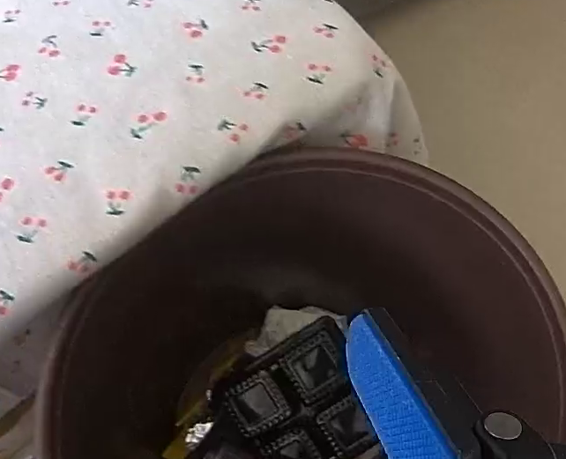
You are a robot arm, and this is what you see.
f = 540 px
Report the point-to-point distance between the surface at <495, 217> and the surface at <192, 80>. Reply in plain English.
It comes to 16.7 cm.
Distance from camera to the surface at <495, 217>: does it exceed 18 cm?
Yes.
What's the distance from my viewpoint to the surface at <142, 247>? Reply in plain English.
The depth is 24.9 cm.
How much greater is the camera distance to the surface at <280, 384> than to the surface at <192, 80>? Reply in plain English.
My estimate is 13.6 cm.
